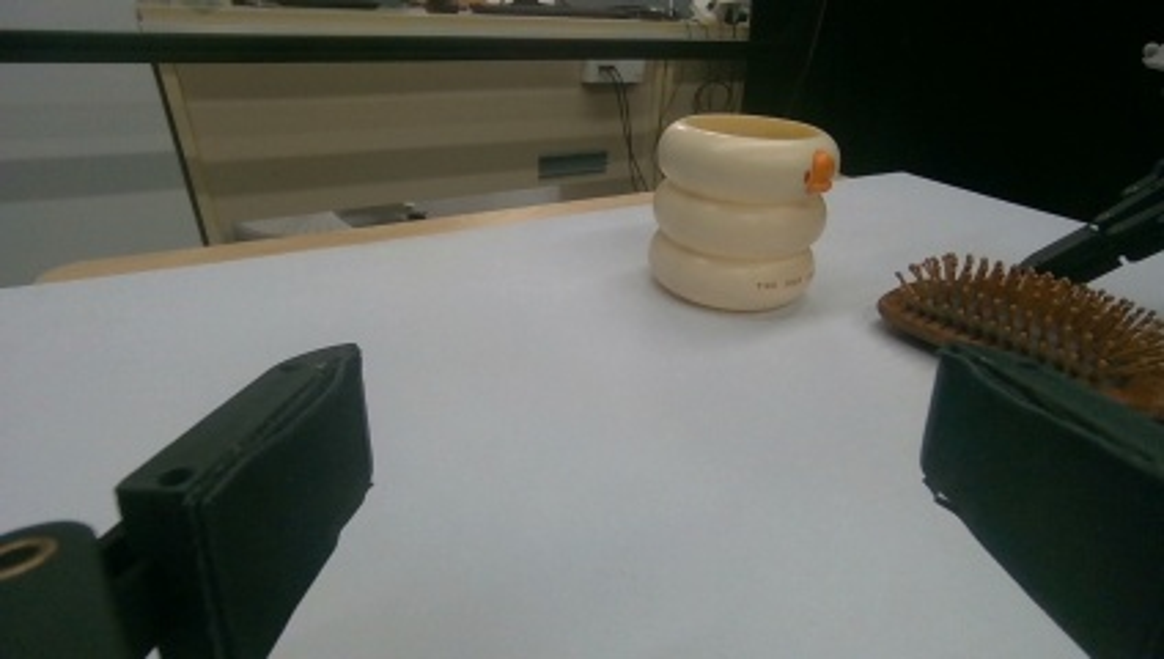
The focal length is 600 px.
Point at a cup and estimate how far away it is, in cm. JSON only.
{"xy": [742, 212], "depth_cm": 32.2}
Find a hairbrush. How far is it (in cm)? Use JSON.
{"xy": [1030, 311], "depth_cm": 29.6}
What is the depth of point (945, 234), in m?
0.493
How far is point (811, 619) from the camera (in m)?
0.177
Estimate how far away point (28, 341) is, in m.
0.295
